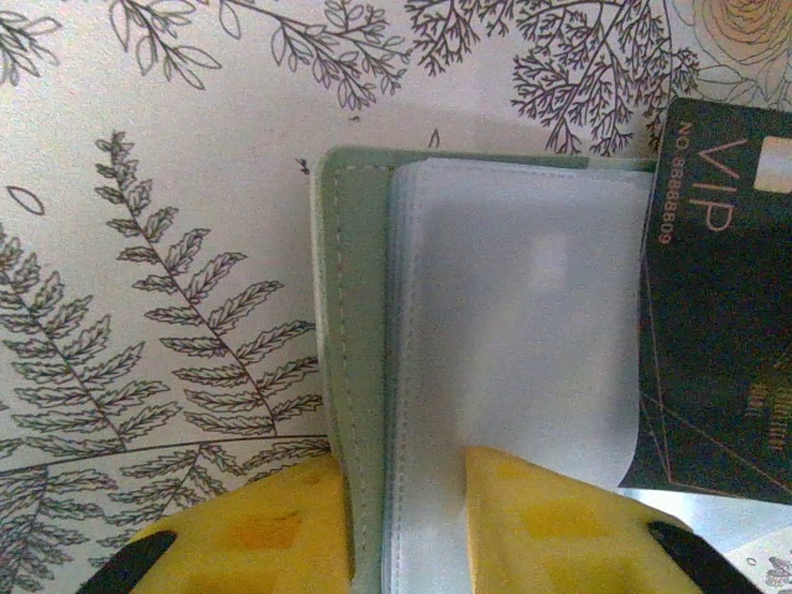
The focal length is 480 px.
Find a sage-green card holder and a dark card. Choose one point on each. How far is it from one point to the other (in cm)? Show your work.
Sage-green card holder: pixel (350, 186), depth ≈ 8.5 cm
Dark card: pixel (715, 277), depth ≈ 10.1 cm
Gap across the image ≈ 7.7 cm
Depth gap = 10.1 - 8.5 = 1.6 cm
Distance = √(gap across the image² + depth gap²) = √(7.7² + 1.6²) = 7.9 cm
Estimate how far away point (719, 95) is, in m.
0.112
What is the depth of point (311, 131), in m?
0.082
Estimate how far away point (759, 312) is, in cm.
10.2
